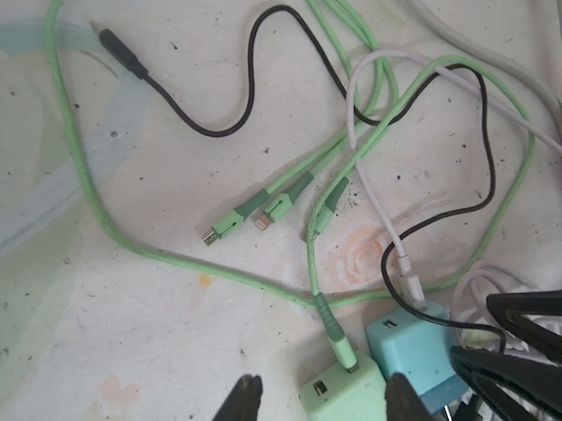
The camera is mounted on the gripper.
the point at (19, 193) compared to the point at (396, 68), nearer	point at (19, 193)
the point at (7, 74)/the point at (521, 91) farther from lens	point at (521, 91)
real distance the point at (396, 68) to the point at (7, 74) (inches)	7.7
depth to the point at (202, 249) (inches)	7.0
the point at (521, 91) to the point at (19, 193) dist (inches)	11.5
